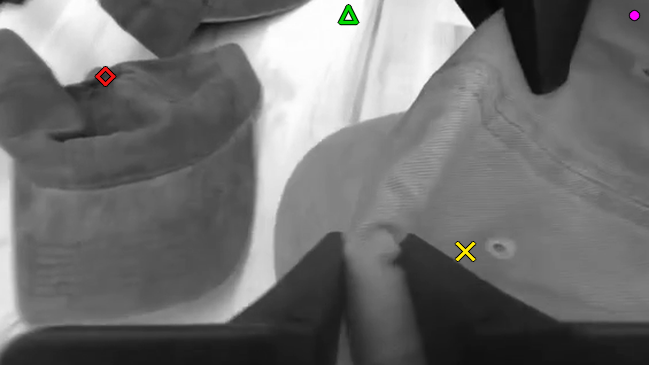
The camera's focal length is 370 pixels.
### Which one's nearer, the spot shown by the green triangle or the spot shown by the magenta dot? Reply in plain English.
The spot shown by the magenta dot is nearer.

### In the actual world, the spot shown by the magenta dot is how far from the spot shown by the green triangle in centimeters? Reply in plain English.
About 24.3 cm, straight-line.

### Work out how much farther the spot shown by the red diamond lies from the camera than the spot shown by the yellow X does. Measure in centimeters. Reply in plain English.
That's about 15.4 cm.

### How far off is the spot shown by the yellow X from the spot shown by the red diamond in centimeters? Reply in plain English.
28.2 cm

